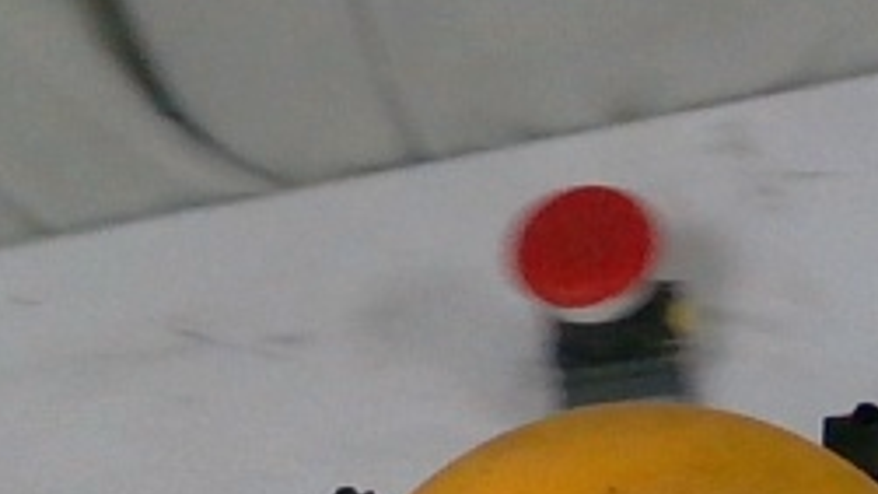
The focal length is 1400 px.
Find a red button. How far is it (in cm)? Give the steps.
Pixel: (585, 247)
Endpoints: (515, 247), (655, 247)
Apparent size = 655 − 515 = 140 px
Real size ≈ 3.8 cm
Depth = focal length × real size / apparent size = 1400 × 3.8 / 140 = 38.0 cm
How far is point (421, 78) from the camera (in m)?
0.439
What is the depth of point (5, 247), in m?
0.512
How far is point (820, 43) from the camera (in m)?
0.433
